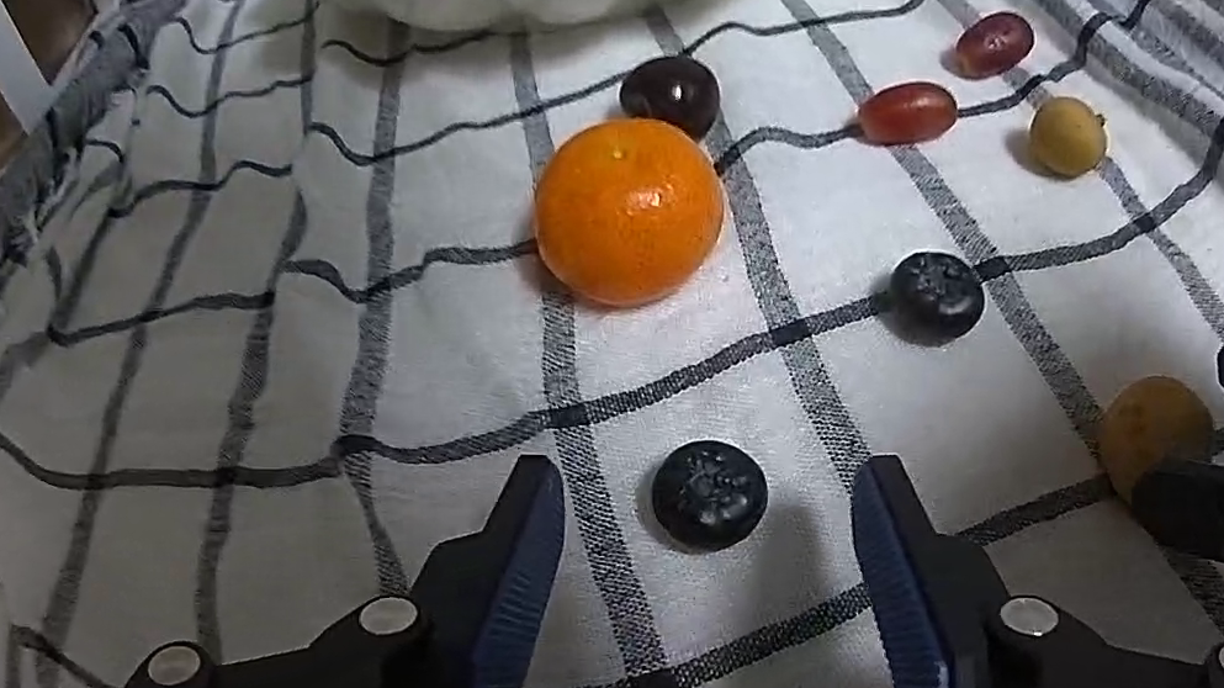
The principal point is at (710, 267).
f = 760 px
Prompt: Along the camera axes (x right, y down, z forward), how far is the blueberry from the camera in each direction? Give signed values in m.
Response: [0.001, 0.041, 0.142]

Prompt: Report the vector from the camera to the orange mandarin as three numbers in m, with axes x right, y down, z forward.
Response: [-0.016, -0.014, 0.165]

